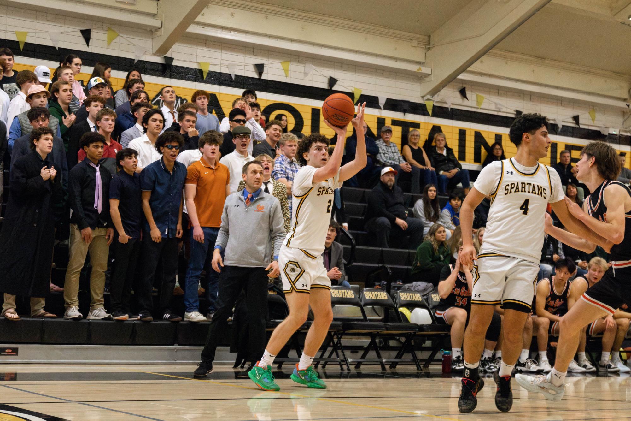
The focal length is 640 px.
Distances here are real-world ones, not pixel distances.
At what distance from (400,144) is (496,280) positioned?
989cm

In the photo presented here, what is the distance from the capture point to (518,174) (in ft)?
13.7

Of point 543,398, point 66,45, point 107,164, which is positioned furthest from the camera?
point 66,45

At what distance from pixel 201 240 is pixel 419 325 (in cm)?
265

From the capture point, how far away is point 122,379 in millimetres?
4895

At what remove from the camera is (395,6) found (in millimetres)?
12562

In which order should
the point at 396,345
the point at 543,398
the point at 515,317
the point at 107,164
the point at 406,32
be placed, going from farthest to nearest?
the point at 406,32, the point at 396,345, the point at 107,164, the point at 543,398, the point at 515,317

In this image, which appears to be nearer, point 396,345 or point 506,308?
point 506,308

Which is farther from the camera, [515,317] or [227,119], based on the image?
[227,119]

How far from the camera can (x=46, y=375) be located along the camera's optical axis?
5.02 meters

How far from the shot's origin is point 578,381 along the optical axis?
22.6 ft

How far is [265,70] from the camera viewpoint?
497 inches

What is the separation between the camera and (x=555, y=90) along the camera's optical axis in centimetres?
1509

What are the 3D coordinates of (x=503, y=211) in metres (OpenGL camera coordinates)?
(1.22, -0.01, -4.17)

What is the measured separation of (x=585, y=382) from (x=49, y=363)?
547 centimetres

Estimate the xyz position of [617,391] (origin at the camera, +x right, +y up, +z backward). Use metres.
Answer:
(2.78, -1.66, -5.86)

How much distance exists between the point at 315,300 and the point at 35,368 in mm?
2625

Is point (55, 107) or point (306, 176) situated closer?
point (306, 176)

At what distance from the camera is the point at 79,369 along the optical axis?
18.6ft

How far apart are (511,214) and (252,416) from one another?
6.82ft

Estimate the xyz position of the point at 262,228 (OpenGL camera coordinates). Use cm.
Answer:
(-46, -16, -559)

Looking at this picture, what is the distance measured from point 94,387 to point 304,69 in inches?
379

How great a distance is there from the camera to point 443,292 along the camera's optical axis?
7359 mm
